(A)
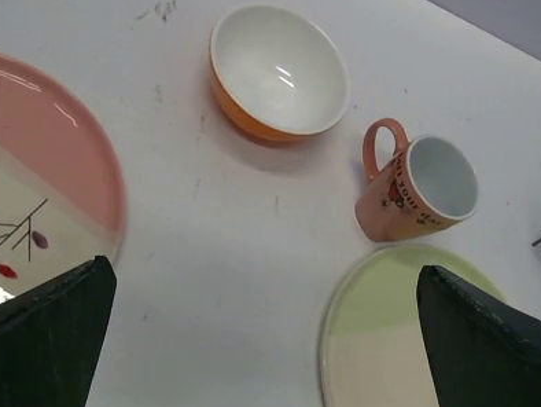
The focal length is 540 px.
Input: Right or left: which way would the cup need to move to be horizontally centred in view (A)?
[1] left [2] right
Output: [1] left
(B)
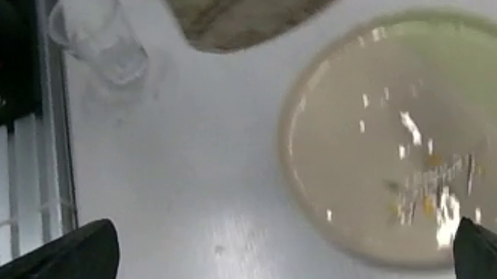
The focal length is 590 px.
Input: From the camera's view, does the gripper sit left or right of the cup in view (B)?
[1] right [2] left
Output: [1] right
